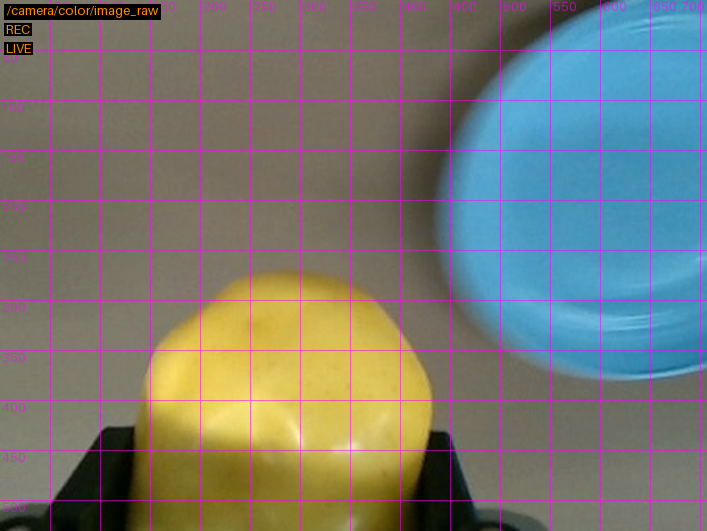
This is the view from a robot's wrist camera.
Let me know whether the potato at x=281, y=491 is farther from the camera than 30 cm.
no
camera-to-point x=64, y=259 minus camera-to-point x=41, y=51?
Point x=64, y=259 is farther by 5.3 cm.
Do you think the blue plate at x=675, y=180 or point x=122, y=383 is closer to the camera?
The blue plate at x=675, y=180.
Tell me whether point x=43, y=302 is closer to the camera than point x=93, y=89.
no
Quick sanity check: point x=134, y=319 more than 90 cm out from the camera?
no
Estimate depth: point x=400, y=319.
39.3 cm.
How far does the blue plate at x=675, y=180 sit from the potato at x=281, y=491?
Best guess: 28.8 cm.
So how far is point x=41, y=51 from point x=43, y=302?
It comes to 13.2 cm.
